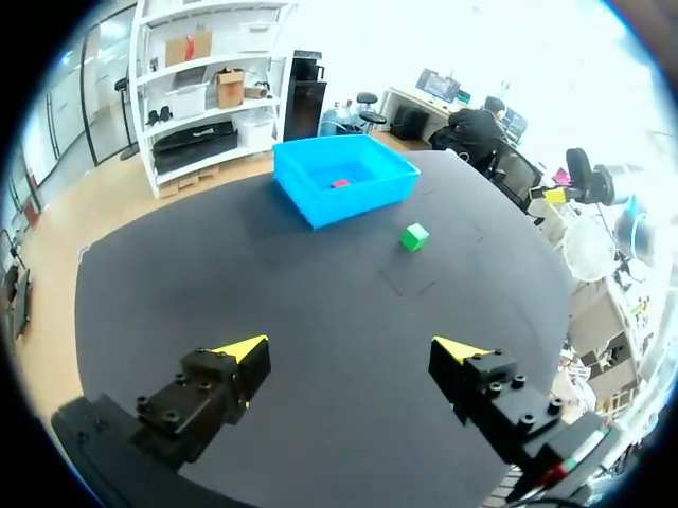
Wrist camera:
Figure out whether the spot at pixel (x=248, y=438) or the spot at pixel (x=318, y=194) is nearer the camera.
the spot at pixel (x=248, y=438)
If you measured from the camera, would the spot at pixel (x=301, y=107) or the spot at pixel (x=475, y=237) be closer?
the spot at pixel (x=475, y=237)
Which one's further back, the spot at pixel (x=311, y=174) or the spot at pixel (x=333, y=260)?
the spot at pixel (x=311, y=174)
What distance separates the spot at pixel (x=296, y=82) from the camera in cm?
135cm
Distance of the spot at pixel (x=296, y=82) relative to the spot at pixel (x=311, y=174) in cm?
163cm
